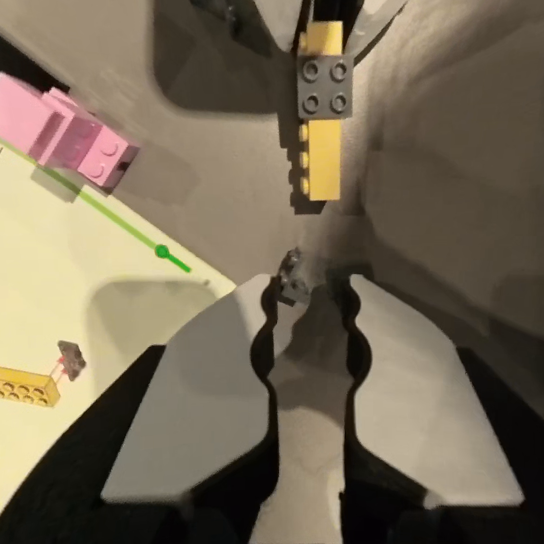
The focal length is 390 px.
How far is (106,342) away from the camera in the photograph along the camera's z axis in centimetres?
15.3

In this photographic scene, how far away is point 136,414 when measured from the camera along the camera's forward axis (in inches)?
3.04

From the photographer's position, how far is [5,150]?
137 mm

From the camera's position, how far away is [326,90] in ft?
0.39

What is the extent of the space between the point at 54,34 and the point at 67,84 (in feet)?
0.04

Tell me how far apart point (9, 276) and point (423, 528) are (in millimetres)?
150

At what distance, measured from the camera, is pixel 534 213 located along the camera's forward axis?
0.15m

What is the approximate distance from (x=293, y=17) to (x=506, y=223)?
0.346 feet

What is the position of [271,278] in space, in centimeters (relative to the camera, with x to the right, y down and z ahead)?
(0.1, 0.3, 12.4)

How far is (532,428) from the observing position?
68mm

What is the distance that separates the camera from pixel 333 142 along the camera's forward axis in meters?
0.12

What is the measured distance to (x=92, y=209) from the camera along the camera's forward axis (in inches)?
5.64

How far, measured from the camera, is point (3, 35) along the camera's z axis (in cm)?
13.1

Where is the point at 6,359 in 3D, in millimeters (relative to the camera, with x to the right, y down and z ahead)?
(-96, 34, 153)

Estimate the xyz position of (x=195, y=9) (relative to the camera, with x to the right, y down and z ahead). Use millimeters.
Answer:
(-22, -80, 134)
